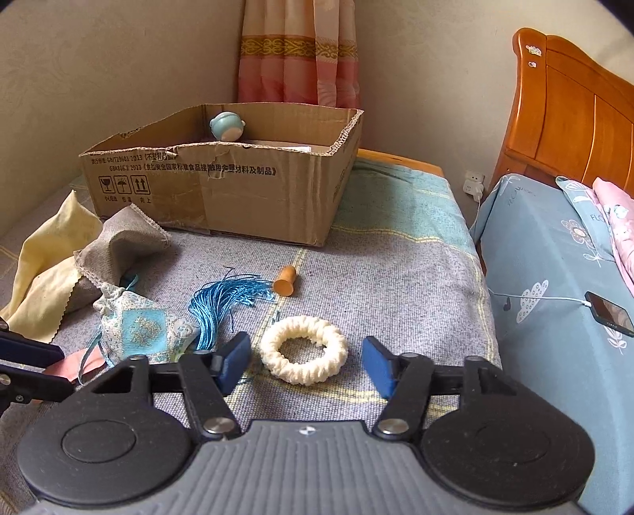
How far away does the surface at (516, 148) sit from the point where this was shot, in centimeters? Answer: The estimated depth of the surface at (516, 148) from the camera is 78.3 cm.
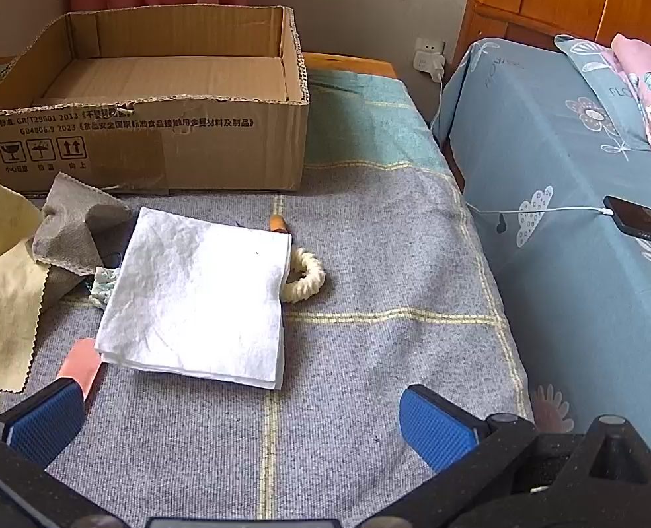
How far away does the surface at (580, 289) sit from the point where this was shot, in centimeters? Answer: The estimated depth of the surface at (580, 289) from the camera is 66.1 cm.
